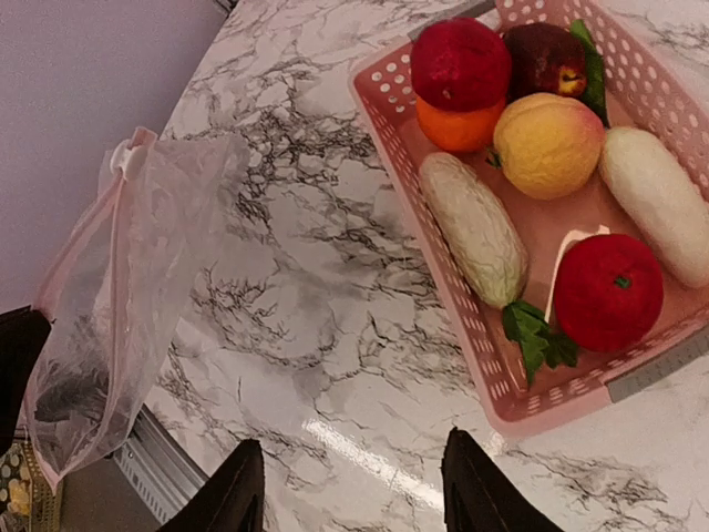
To centre the basket at (646, 99) in a zoomed-in view, which direction should the view window pan, left or right? Right.
If the gripper is at the image centre, which way, left or right, must it move in the image to get away from the basket at (646, 99)? Left.
